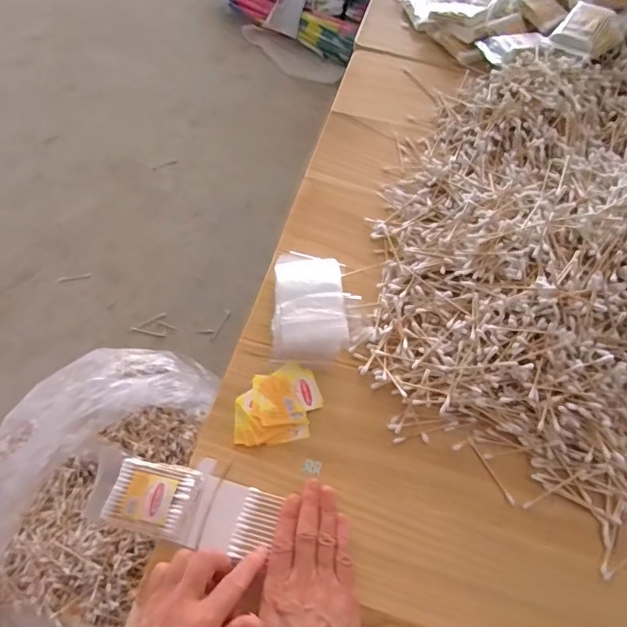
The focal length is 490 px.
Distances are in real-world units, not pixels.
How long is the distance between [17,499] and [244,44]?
1337 mm

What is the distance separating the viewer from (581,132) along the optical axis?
59.9 centimetres

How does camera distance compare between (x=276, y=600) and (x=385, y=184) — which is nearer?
(x=276, y=600)

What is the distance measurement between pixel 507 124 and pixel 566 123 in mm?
69

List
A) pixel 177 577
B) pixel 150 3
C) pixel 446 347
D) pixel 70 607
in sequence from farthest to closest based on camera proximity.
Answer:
pixel 150 3
pixel 70 607
pixel 446 347
pixel 177 577

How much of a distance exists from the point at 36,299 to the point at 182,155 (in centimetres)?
50.6

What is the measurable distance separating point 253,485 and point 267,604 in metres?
0.094

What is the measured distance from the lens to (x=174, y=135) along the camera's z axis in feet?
4.197

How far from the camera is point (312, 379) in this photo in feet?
1.595

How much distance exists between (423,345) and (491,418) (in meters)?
0.094

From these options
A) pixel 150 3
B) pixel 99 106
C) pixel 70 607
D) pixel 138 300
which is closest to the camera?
pixel 70 607

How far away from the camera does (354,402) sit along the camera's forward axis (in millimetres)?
481

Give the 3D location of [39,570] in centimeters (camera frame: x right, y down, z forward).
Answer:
(-39.4, 36.9, 70.0)

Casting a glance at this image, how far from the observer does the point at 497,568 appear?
1.346 ft

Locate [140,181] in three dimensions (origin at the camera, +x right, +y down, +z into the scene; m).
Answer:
(-0.415, -0.317, 1.166)

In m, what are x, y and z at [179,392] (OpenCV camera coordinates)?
(-0.231, 0.136, 0.836)

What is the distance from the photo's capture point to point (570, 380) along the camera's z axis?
0.447 m

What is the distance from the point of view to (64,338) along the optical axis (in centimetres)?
103.7

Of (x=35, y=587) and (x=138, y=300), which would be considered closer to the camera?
(x=35, y=587)

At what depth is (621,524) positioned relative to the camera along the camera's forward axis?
0.431 metres

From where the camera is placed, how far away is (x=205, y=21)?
1469mm

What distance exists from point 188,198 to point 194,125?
0.787 feet
